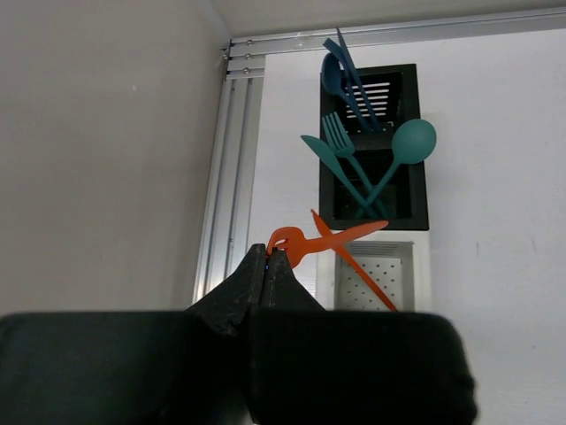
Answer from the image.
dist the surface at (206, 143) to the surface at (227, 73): 141 mm
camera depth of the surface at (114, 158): 372 mm
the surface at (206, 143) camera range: 579 mm
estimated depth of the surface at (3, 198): 259 mm
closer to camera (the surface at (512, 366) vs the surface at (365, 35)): The surface at (512, 366)
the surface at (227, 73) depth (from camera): 615 mm
